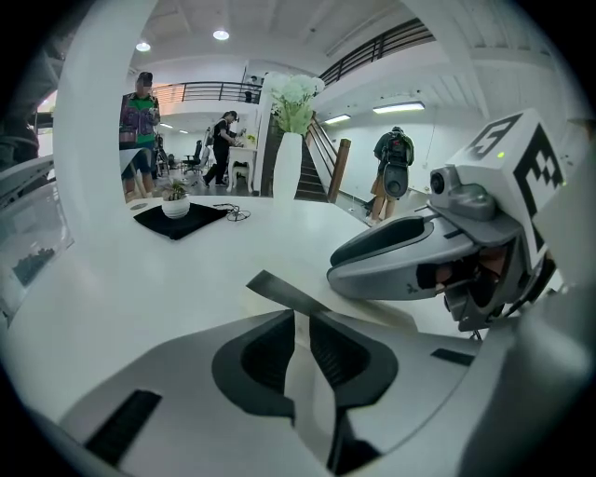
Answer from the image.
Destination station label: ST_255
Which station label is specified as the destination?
The specified destination station label is ST_255.

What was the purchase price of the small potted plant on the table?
The price of the potted plant cannot be determined from the photo.

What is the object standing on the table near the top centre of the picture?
It is a tall white vase holding pale flowers.

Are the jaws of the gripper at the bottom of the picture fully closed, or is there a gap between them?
Open, with a narrow gap.

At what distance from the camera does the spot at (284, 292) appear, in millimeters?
I'd say 155 millimetres.

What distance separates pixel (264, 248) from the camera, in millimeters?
I'd estimate 224 millimetres.

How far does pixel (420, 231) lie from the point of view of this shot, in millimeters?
Close to 102 millimetres.

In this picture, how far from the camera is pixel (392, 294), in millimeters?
I'd say 81 millimetres.

